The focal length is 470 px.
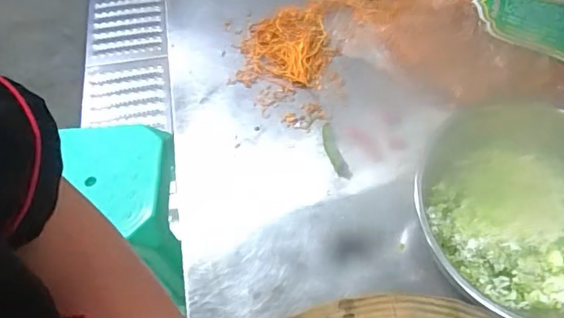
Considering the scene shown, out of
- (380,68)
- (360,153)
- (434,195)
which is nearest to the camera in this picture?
(434,195)

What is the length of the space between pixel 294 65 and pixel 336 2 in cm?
15.0

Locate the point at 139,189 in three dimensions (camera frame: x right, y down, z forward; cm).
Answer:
(-29.0, 6.2, 101.3)

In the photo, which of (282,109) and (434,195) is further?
(282,109)

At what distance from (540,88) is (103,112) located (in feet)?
4.873

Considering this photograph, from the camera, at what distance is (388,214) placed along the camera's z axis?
0.547 meters

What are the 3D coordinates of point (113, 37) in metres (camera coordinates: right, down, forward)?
(-0.652, -0.474, 1.927)

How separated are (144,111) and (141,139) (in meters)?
0.679

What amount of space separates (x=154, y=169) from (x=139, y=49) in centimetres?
100.1

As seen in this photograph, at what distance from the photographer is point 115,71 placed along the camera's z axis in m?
1.823

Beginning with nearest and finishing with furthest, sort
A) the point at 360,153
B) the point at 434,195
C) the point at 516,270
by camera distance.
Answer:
the point at 516,270 → the point at 434,195 → the point at 360,153

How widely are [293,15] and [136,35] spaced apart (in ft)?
4.432

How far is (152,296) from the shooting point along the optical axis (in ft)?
1.116

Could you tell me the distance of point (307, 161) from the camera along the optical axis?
0.592 meters

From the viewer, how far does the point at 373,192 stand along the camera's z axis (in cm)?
56.5

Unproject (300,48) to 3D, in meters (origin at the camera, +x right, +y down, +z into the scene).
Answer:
(0.027, -0.157, 0.670)

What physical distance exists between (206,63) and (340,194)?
0.952 ft

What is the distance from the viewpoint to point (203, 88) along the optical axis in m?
0.687

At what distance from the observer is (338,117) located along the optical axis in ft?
2.076

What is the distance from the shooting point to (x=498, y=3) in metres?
0.573

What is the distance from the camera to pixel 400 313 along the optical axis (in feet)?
1.327

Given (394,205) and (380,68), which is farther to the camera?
(380,68)

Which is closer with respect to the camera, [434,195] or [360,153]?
[434,195]
